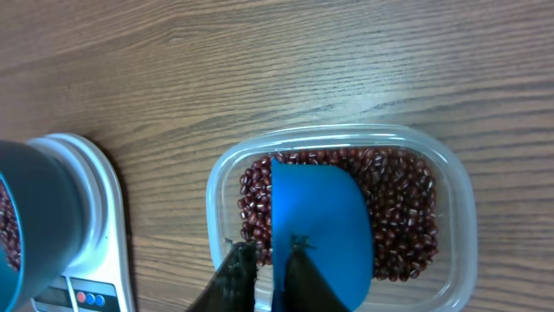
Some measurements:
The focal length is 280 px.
(1) In this camera frame, is the scale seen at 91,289 above or below where the gripper is pointing, i.e. should it move up or down?
Solution: Down.
(2) Which way is the bowl seen at 37,181 from the gripper, left or right?
Solution: Left.
(3) to reach the scale do the jaws go right? Return a boolean.
Solution: False
(4) How far away does the bowl seen at 37,181 sit from the point where this was shot (metres)?
Solution: 0.233 m.
